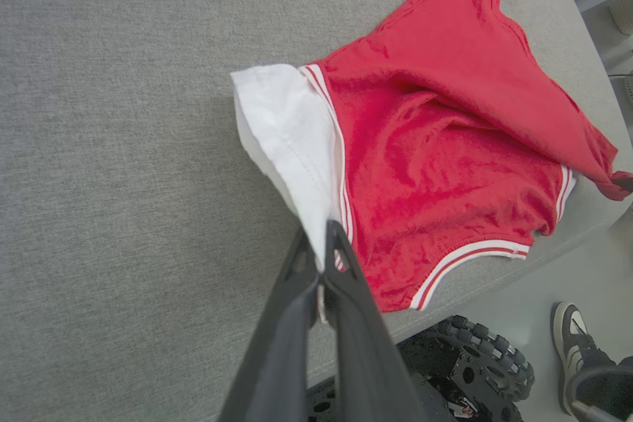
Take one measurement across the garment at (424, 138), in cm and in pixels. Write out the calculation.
Physical size ≈ 21.0 cm
Opposite edges: (363, 37), (494, 254)
Apparent size = sqrt((494 - 363)^2 + (254 - 37)^2) = 253 px
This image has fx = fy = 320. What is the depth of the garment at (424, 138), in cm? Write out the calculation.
Depth = focal length * physical size / apparent size = 320 * 21.0 / 253 = 26.6 cm
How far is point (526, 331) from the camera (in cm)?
81.4
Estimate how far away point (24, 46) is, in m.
0.158
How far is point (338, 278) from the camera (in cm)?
8.0
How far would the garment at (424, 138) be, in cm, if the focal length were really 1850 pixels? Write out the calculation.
Depth = focal length * physical size / apparent size = 1850 * 21.0 / 253 = 153.6 cm
